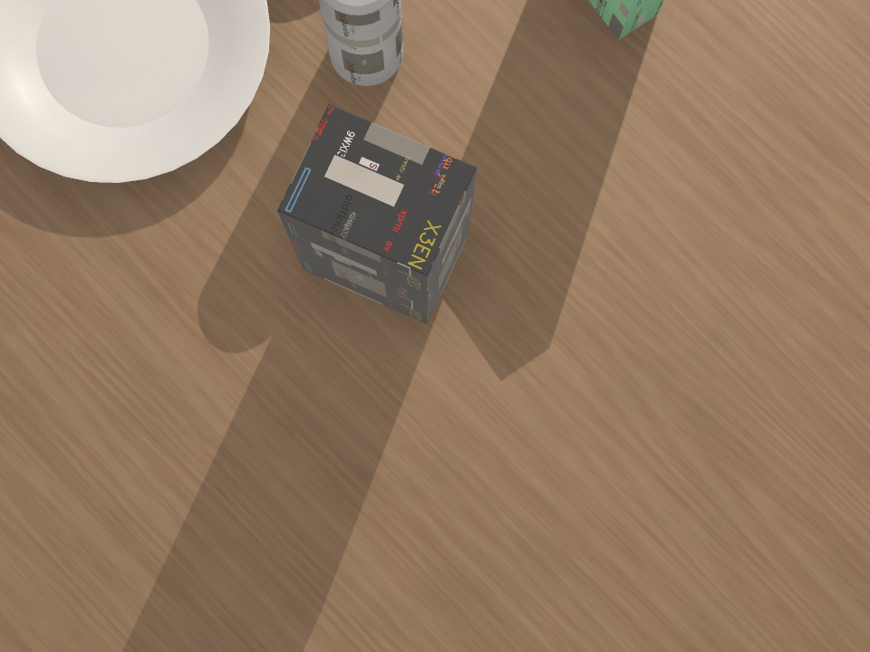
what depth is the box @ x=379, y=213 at 75.9 cm
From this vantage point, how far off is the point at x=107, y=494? 89.1 cm
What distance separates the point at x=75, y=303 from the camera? 91.3 cm
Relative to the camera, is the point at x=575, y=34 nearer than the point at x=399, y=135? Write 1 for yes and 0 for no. 0
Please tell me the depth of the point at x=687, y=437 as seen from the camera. 90.0 cm
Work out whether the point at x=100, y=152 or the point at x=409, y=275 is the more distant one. the point at x=100, y=152
